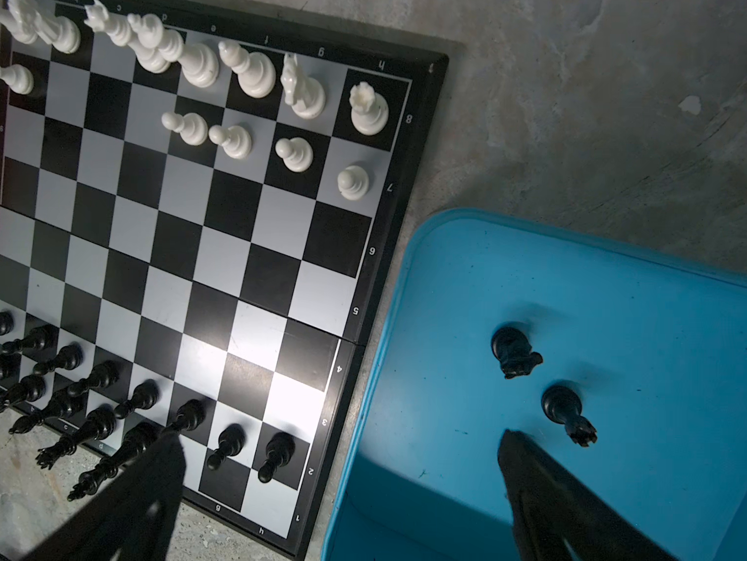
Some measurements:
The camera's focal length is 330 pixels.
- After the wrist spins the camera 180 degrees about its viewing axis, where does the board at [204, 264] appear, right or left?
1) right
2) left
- 1)
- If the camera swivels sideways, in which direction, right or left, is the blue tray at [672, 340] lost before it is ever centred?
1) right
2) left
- 2)
